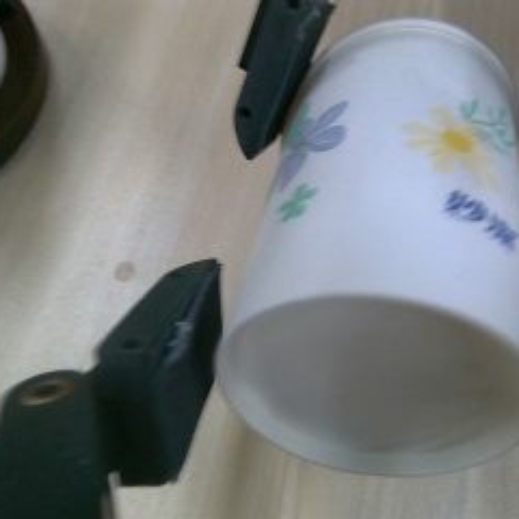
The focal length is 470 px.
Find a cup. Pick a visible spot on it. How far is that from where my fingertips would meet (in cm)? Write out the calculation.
Where the fingertips would meet: pixel (364, 290), depth ≈ 11.4 cm
Cup: pixel (386, 249), depth ≈ 6.6 cm
Ahead = object depth - fingertip depth = 6.6 - 11.4 = -4.8 cm
Right of the fingertips ≈ -0.1 cm
Down from the fingertips ≈ -0.9 cm
Distance = √(ahead² + right² + down²) = √((-4.8)² + (-0.1)² + (-0.9)²) = 4.9 cm
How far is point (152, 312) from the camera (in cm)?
7.8
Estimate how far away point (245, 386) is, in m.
0.081
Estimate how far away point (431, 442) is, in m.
0.087
